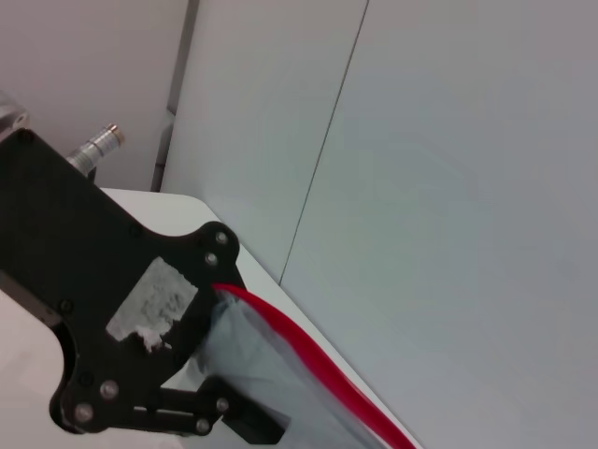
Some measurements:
Question: Need depth of point (x=306, y=73) from the camera.
[A] 596 mm
[B] 964 mm
Answer: A

Question: Next, the distance between point (x=33, y=283) and point (x=430, y=77).
[A] 395 mm
[B] 652 mm
Answer: A

Question: Range to point (x=33, y=283)?
[A] 70 mm
[B] 109 mm
Answer: B

Question: Range to point (x=169, y=253)?
[A] 78 mm
[B] 187 mm
[C] 120 mm
Answer: C

Question: What's the distance to point (x=446, y=348) from the camera position?
[A] 883 mm
[B] 216 mm
[C] 437 mm
[D] 1787 mm
Answer: C

Question: Please estimate how far point (x=342, y=311) lies from point (x=446, y=348).
[A] 134 mm
[B] 228 mm
Answer: A

Question: Judging from the image, how far is point (x=169, y=253) from point (x=6, y=75)?
[A] 436 mm
[B] 767 mm
Answer: B

